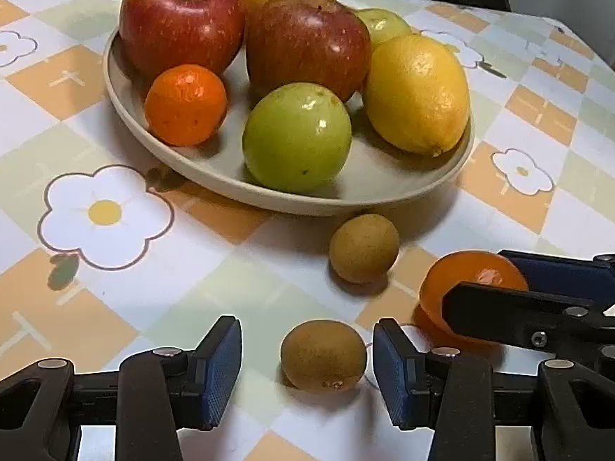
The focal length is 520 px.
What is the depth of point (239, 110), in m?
0.263
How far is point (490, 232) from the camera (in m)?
0.252
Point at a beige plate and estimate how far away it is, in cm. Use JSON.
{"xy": [378, 173], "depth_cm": 25.6}
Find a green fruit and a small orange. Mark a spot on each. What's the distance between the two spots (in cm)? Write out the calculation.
Green fruit: pixel (297, 135), depth ≈ 20.6 cm
Small orange: pixel (184, 104), depth ≈ 21.7 cm
Offset in the image plane ≈ 5.1 cm
Depth offset = 21.7 - 20.6 = 1.1 cm
Distance = √(offset in the image plane² + depth offset²) = √(5.1² + 1.1²) = 5.2 cm
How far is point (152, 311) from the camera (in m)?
0.181
